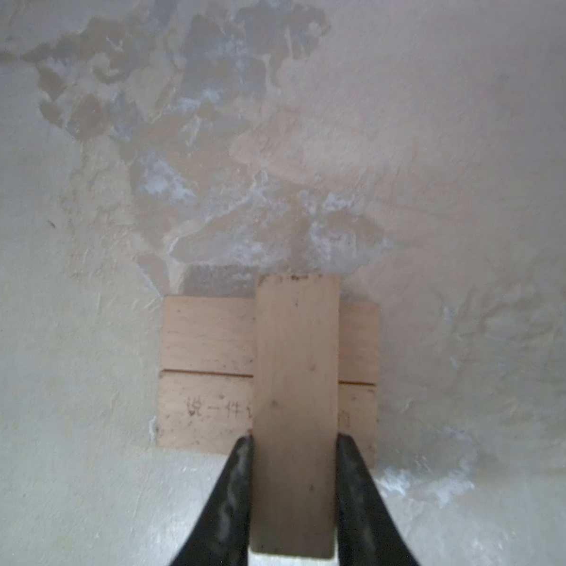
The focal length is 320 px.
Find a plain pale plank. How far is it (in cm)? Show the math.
Position in the image: (296, 301)
Edges: (253, 414), (337, 416)
Size in pixels = sqrt((337 - 253)^2 + (416 - 414)^2) = 84 px
Real size ≈ 2.4 cm
Distance from the camera = focal length * real size / size in pixels = 320 * 2.4 / 84 = 9.1 cm
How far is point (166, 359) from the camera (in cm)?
11.2
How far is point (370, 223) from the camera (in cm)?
12.1
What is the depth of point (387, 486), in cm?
11.5
